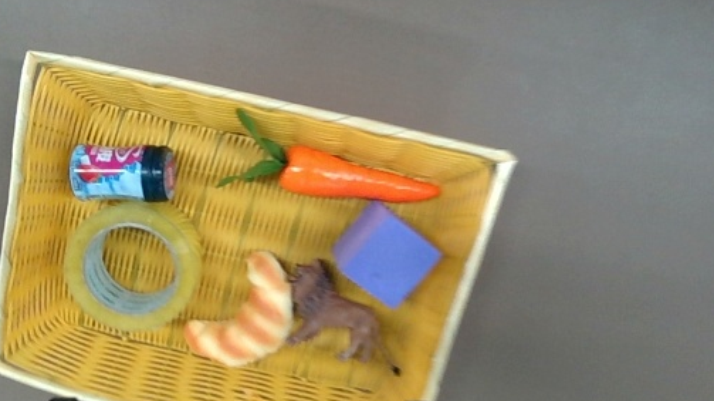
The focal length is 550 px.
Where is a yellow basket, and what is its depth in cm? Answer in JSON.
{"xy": [303, 400], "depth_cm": 51.8}
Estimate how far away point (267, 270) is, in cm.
49.4
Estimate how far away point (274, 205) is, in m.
0.505
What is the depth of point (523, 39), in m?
0.476
